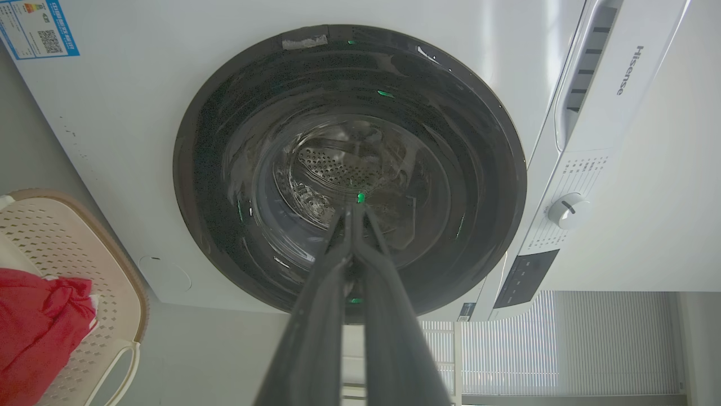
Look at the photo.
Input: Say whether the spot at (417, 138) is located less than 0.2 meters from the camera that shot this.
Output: No.
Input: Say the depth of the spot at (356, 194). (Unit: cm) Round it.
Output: The camera sees the spot at (356, 194) at a depth of 48 centimeters.
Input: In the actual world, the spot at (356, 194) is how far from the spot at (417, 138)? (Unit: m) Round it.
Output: The real-world distance between the spot at (356, 194) and the spot at (417, 138) is approximately 0.16 meters.
